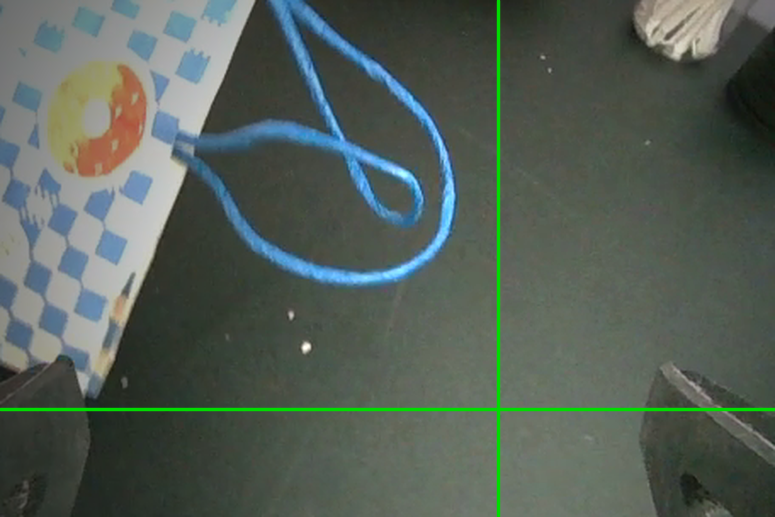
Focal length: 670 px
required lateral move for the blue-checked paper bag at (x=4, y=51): left
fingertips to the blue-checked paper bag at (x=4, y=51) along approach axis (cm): 17
